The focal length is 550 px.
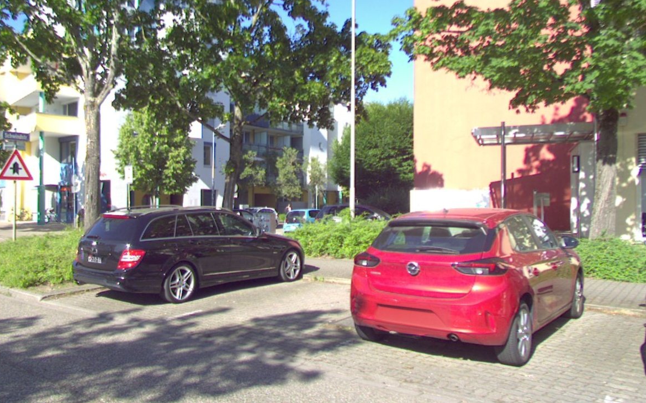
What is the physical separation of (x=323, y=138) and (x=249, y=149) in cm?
1503

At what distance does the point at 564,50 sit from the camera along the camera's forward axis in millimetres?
10774

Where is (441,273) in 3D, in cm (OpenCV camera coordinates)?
(108, 65, 536)

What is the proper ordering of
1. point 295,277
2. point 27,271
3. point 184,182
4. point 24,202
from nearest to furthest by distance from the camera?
point 27,271
point 295,277
point 184,182
point 24,202

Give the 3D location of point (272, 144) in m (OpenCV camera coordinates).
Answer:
(-5.36, -5.80, 57.32)

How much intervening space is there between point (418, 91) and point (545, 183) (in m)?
6.29

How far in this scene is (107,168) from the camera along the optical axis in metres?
35.7

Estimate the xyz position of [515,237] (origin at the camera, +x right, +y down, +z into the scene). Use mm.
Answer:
(1831, 335, 5688)

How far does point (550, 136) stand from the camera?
20.2 meters

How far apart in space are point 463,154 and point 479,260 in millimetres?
18822

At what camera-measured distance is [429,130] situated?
24.4m

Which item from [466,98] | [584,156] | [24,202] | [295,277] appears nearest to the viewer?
[295,277]

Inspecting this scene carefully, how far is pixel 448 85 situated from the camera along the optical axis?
78.4 feet

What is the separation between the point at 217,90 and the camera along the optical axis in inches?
716

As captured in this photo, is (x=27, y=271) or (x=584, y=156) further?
(x=584, y=156)

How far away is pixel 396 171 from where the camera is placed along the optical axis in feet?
90.4

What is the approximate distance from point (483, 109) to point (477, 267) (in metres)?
19.0

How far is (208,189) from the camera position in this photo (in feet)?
141

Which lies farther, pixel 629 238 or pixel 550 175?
pixel 550 175

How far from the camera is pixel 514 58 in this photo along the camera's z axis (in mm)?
12258

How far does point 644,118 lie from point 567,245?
9.50 metres

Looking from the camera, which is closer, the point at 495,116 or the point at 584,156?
the point at 584,156

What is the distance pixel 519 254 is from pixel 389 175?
22.6 metres
